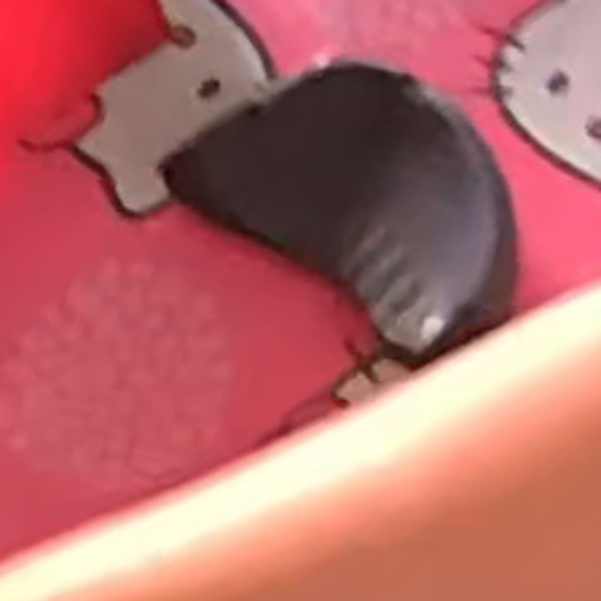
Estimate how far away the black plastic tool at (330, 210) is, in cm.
49.4
